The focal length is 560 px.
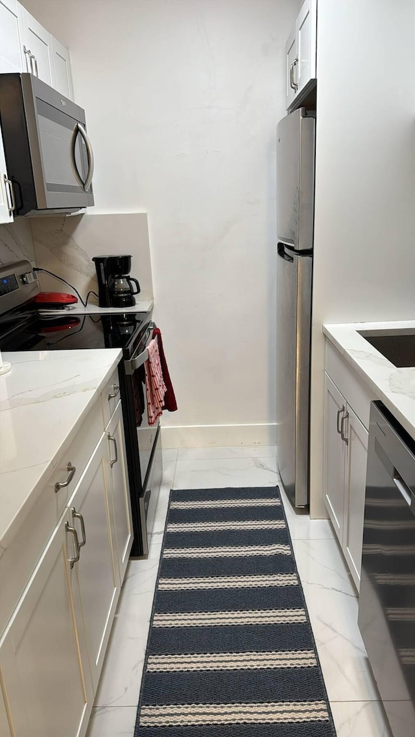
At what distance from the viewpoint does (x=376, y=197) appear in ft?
6.96

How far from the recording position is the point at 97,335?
7.32 feet

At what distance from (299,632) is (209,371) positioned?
1592mm

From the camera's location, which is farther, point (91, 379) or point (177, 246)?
point (177, 246)

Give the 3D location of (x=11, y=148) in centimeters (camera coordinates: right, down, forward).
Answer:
(-68, -76, 196)

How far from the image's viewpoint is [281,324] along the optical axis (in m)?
2.71

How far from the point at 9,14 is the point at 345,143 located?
1.27 meters

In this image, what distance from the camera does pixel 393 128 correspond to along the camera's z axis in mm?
2061

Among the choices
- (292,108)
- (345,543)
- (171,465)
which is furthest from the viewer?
(171,465)

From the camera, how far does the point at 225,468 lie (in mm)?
3037

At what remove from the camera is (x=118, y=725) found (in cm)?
157

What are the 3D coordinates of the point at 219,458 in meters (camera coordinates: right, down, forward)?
(0.07, 0.50, 3.15)

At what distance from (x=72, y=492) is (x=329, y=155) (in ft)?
5.03

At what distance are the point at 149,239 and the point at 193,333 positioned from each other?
1.83 feet

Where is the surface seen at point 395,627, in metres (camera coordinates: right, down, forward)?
(0.44, 0.61, 1.33)

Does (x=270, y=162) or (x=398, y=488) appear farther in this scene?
(x=270, y=162)

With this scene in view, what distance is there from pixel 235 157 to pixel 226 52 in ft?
1.57

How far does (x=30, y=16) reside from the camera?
216 centimetres

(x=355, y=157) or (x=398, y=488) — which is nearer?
(x=398, y=488)

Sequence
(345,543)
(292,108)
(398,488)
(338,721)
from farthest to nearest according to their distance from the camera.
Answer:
1. (292,108)
2. (345,543)
3. (338,721)
4. (398,488)

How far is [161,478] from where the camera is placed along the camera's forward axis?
2.92 meters

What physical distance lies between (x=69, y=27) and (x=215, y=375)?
1.88 metres

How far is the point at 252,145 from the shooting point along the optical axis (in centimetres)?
285
